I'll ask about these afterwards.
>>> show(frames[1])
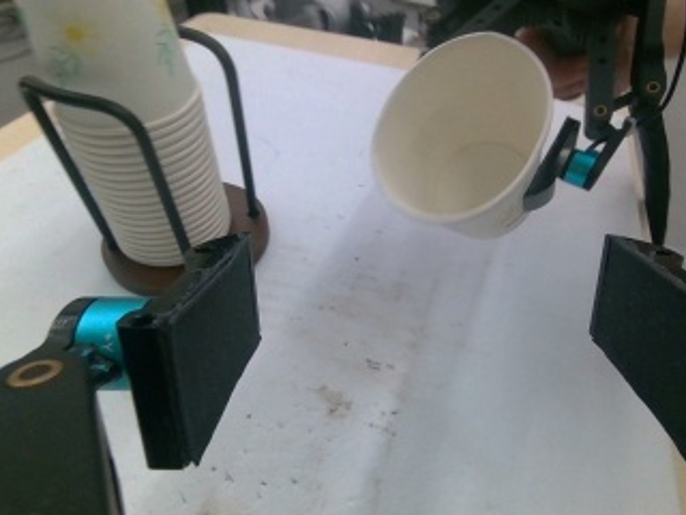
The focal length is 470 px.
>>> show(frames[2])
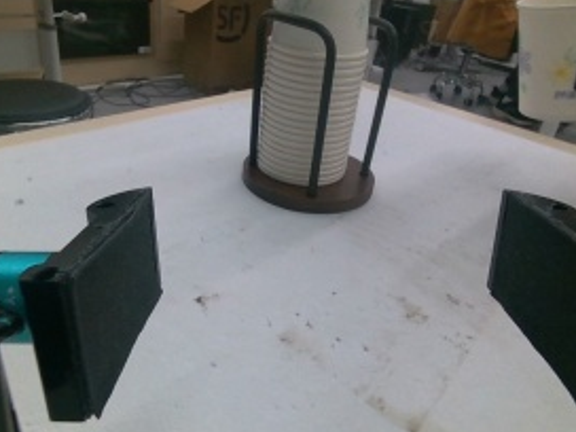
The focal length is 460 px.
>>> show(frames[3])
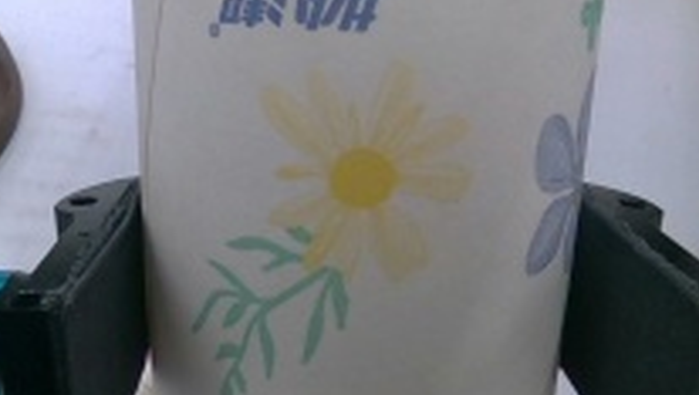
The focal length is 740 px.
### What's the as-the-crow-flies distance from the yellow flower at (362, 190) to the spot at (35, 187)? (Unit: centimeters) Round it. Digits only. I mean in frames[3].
20

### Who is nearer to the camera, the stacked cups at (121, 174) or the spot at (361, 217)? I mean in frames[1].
stacked cups at (121, 174)

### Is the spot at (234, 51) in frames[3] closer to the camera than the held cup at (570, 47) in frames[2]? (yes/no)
Yes.

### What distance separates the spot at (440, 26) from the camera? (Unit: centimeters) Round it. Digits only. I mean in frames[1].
22

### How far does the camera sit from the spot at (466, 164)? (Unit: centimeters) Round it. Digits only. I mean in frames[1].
21

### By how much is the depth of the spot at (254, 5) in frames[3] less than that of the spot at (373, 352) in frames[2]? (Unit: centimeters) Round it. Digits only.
15

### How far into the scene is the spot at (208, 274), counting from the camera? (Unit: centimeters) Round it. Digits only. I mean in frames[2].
26

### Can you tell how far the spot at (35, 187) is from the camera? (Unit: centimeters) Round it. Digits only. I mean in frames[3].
24

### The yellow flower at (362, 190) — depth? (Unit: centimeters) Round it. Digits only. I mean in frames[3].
8

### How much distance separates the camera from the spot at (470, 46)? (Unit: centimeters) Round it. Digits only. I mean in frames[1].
18

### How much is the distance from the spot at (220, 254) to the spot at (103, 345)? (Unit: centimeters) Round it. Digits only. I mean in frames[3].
2

